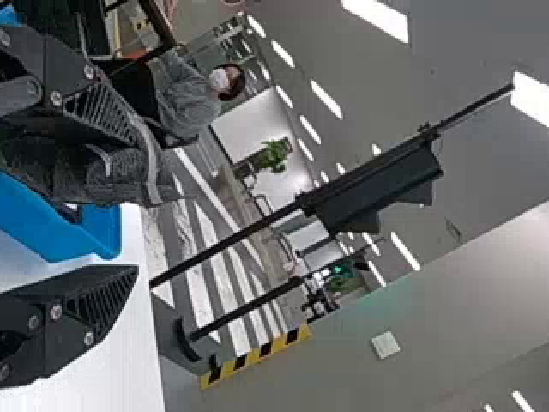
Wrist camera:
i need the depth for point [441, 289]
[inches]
89.3 in
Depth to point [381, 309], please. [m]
2.318 m
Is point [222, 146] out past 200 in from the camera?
yes
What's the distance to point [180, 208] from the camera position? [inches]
166.0 in
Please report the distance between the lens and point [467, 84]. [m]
2.979 m
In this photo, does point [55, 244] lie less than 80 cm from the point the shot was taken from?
yes
